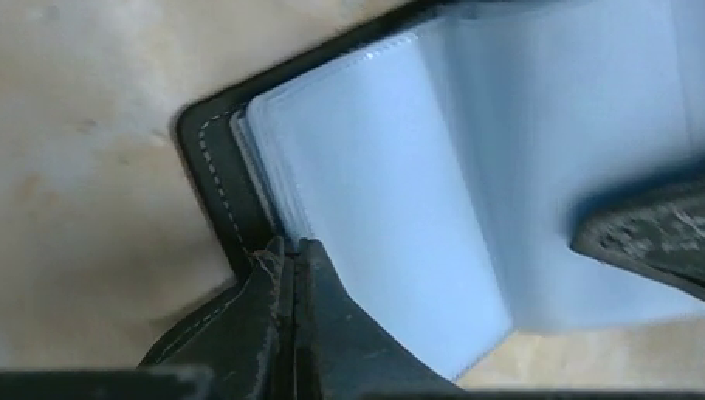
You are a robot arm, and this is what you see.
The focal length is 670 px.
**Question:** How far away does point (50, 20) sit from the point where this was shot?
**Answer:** 11.8 centimetres.

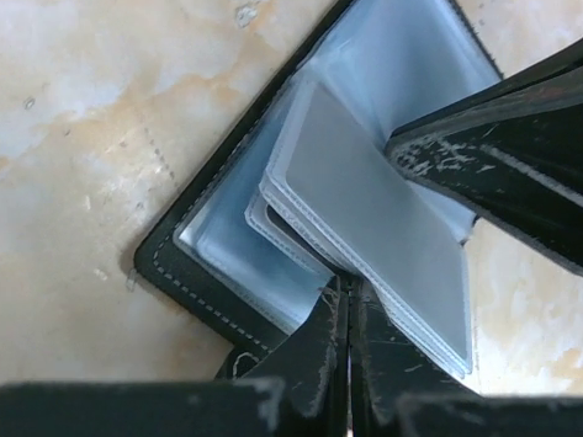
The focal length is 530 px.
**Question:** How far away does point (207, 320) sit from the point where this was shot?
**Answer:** 15.2 centimetres.

